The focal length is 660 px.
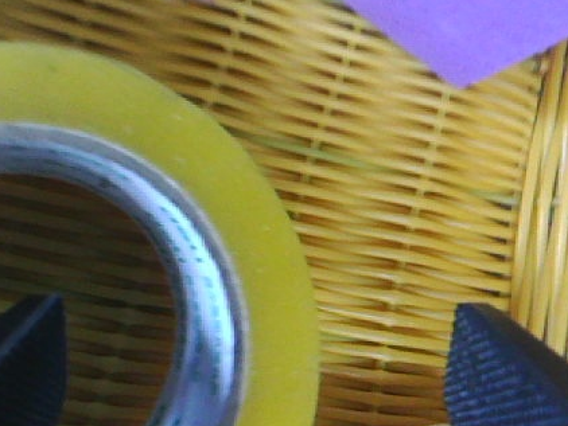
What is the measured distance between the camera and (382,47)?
192mm

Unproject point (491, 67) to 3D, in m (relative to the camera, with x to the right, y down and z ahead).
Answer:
(0.055, -0.039, 0.178)

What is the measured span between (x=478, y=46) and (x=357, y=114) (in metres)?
0.04

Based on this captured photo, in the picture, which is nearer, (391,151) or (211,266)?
(211,266)

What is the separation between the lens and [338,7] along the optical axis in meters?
0.19

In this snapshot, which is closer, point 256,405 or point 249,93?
point 256,405

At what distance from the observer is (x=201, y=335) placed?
5.32 inches

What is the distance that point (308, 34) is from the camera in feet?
0.61

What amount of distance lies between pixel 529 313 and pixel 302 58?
0.317ft

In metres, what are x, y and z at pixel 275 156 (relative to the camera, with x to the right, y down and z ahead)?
(-0.002, -0.015, 0.179)

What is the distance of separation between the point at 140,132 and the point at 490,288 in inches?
4.80

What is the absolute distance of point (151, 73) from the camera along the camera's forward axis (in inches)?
6.62

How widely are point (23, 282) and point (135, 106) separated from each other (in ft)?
0.19

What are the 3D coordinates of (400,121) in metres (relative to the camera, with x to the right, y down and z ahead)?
(0.034, -0.027, 0.193)

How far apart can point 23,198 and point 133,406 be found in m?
0.06

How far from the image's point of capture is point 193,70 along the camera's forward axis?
17.3 centimetres

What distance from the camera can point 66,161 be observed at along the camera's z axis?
12.5 cm

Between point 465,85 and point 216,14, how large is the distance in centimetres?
7.5

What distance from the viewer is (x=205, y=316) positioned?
13.3cm

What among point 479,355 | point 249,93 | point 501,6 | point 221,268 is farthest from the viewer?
point 249,93

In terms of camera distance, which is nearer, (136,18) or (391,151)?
(136,18)

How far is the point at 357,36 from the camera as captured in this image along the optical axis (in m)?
0.19

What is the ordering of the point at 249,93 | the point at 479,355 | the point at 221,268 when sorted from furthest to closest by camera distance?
the point at 249,93, the point at 221,268, the point at 479,355
